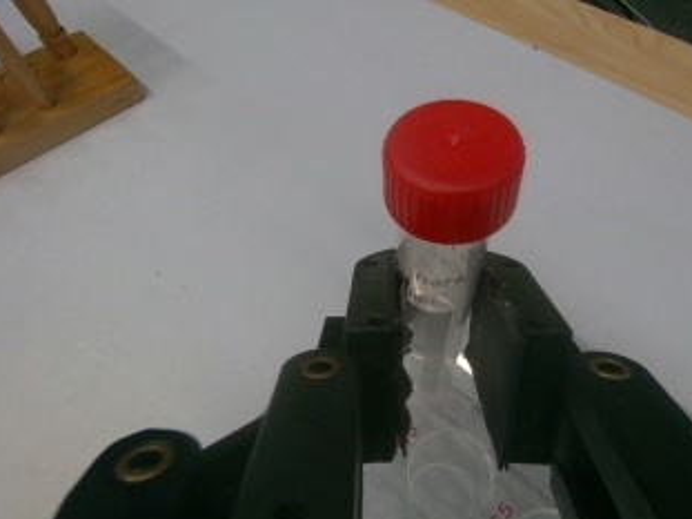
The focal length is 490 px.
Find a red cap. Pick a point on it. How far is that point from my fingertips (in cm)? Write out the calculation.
Where the fingertips would meet: pixel (426, 295), depth ~ 11.2 cm
Red cap: pixel (452, 150), depth ~ 5.7 cm
Forward = object depth - fingertip depth = 5.7 - 11.2 = -5.5 cm
Right of the fingertips ~ -0.1 cm
Down from the fingertips ~ -2.0 cm
Distance = sqrt(forward**2 + right**2 + down**2) = sqrt((-5.5)**2 + (-0.1)**2 + (-2.0)**2) = 5.9 cm
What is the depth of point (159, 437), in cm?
6.1
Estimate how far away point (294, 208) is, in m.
0.230
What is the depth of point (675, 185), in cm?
22.9
